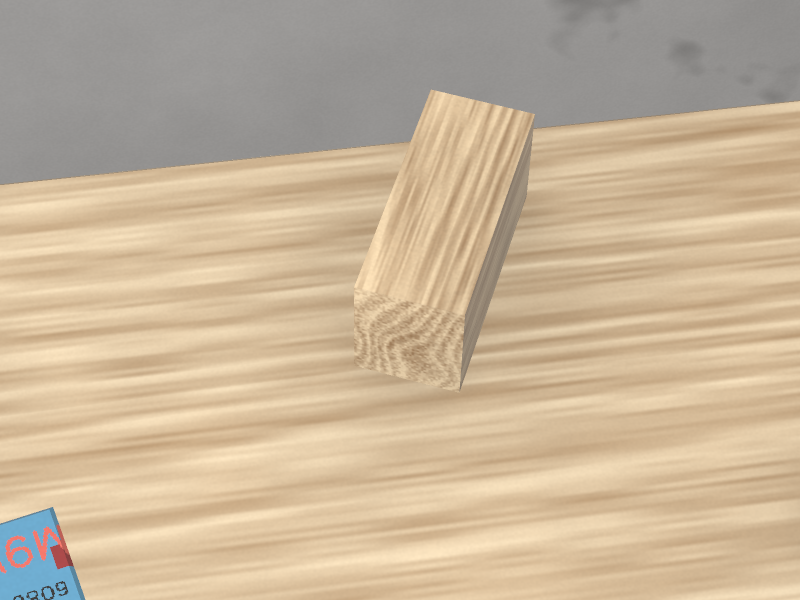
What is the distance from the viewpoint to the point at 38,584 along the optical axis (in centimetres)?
37.6

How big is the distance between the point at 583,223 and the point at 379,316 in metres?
0.065

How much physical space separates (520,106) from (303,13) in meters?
0.072

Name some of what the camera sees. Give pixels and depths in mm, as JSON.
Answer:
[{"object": "block", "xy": [442, 241], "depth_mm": 467}]

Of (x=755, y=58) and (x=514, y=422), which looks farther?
(x=755, y=58)

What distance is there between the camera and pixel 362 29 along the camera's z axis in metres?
0.563

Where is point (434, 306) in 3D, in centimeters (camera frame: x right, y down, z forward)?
(0.7, 0.1, 45.7)

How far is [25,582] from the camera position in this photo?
37.6 cm

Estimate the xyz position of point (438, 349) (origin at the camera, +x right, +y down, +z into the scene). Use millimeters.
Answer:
(8, 10, 469)

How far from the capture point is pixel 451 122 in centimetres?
48.7

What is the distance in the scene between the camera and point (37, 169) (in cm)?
58.7

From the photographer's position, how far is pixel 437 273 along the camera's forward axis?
18.20 inches

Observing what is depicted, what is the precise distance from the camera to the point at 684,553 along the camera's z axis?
0.457 metres

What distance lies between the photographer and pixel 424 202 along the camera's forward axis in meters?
0.473

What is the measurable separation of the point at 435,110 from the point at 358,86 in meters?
0.095

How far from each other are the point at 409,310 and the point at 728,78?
0.175 metres

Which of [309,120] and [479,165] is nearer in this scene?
[479,165]
